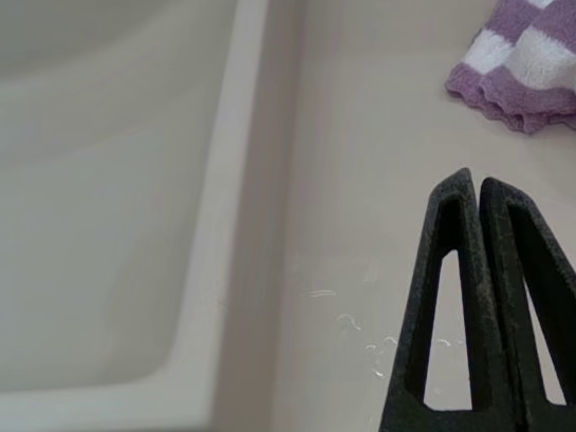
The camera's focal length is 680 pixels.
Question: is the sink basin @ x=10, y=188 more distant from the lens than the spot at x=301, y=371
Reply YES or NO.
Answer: YES.

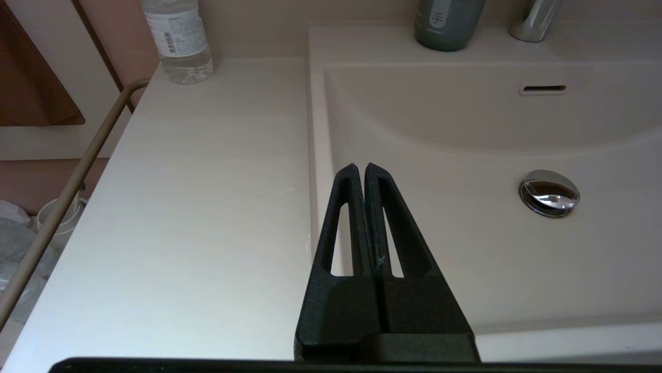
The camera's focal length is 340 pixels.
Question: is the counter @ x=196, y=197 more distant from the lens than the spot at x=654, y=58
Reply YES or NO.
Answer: NO.

